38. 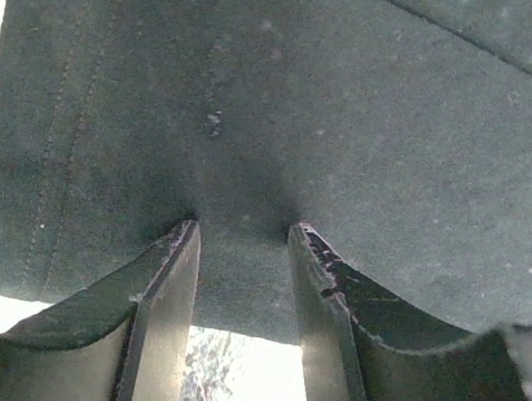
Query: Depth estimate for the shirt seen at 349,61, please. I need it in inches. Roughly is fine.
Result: 5 inches.
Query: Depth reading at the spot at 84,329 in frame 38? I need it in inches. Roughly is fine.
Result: 3 inches.
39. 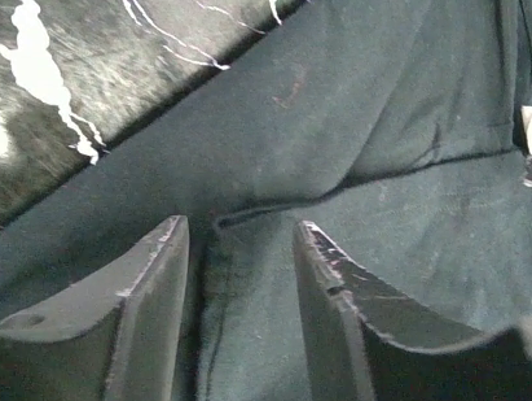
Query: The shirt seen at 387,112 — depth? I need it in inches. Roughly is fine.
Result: 8 inches.
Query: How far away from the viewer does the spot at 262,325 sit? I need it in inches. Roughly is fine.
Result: 7 inches.
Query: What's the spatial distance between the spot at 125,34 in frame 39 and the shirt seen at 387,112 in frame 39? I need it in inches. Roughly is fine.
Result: 4 inches.
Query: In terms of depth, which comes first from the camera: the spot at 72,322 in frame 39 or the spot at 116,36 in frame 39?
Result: The spot at 72,322 in frame 39.
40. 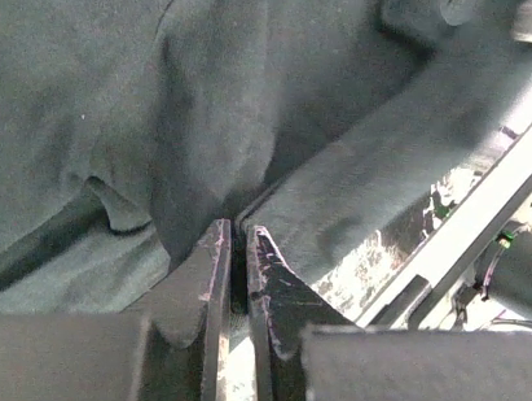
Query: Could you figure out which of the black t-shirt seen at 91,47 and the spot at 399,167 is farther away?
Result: The spot at 399,167.
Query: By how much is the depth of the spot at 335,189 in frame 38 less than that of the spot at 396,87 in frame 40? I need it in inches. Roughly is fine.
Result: 3 inches.
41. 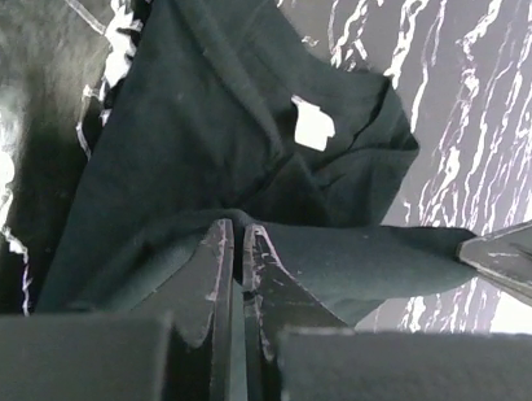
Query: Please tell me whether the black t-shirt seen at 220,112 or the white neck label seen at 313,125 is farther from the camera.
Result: The white neck label.
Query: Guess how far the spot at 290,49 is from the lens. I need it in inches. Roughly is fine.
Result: 11 inches.
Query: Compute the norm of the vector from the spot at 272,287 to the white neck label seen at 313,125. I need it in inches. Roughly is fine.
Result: 9 inches.
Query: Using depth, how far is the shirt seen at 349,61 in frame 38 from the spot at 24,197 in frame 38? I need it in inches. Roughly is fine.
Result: 4 inches.
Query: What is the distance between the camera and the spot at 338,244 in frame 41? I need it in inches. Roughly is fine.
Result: 11 inches.
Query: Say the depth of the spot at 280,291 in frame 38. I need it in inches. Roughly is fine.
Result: 7 inches.
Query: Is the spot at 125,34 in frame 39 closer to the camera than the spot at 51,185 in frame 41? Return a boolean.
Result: True
